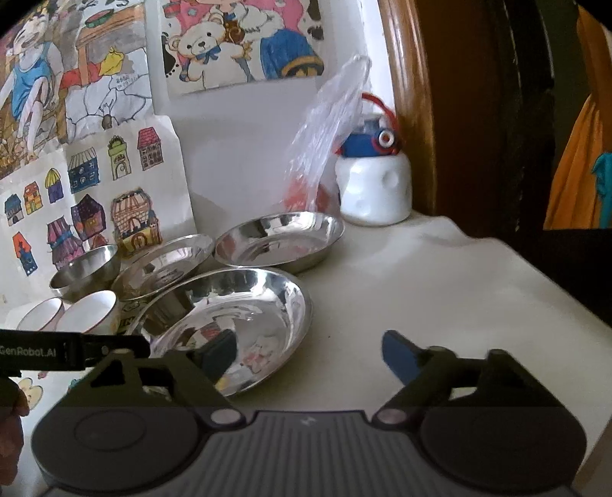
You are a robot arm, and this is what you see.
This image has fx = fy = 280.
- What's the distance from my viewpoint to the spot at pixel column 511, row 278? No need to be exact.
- about 243 millimetres
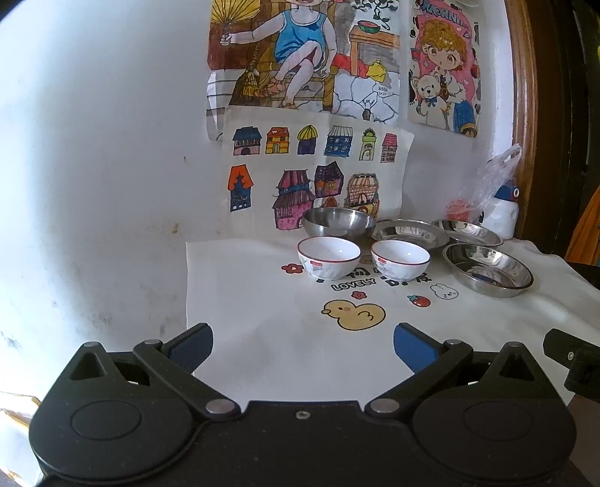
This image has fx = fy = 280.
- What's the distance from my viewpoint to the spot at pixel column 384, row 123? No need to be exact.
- about 510 millimetres
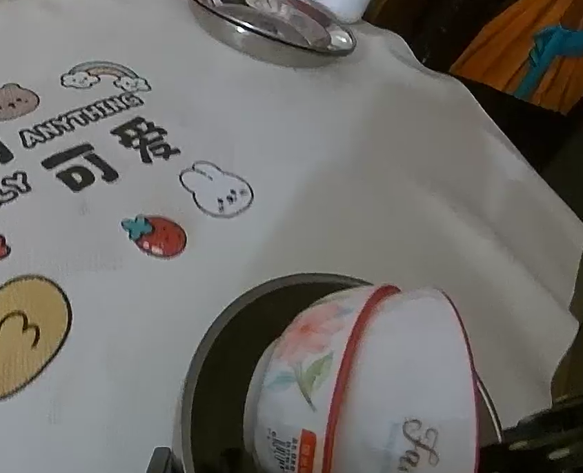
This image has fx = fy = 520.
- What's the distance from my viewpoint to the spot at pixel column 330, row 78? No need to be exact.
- about 459 millimetres
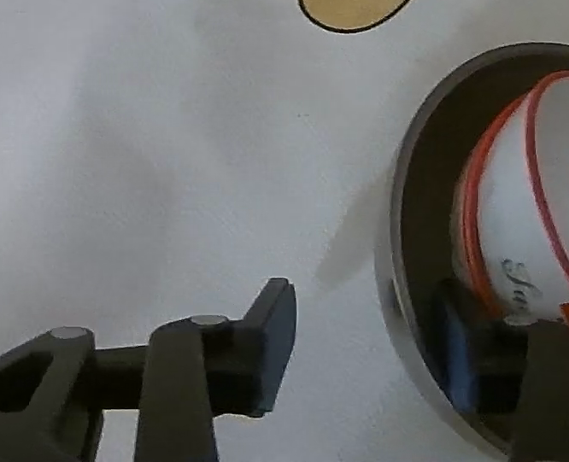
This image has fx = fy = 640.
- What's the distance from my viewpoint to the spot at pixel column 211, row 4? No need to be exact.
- about 220 millimetres
